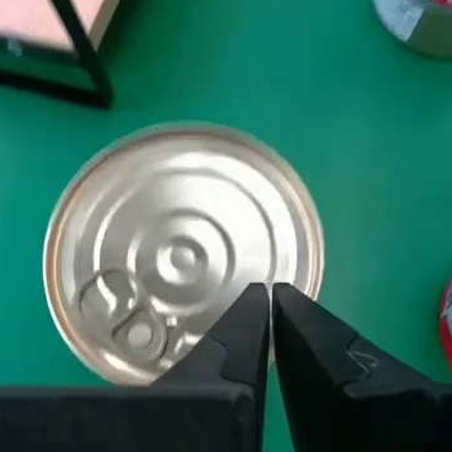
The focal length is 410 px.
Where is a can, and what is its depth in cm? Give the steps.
Position in the image: (185, 219)
Edge pixels: (48, 305), (298, 177)
Size in pixels = sqrt((298 - 48)**2 + (305 - 177)**2) = 281 px
Real size ~ 8.8 cm
Depth = focal length * real size / size in pixels = 410 * 8.8 / 281 = 12.8 cm
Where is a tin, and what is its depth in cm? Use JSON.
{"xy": [447, 32], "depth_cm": 21.7}
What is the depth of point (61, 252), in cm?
12.7
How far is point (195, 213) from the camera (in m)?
0.13
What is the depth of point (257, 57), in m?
0.24
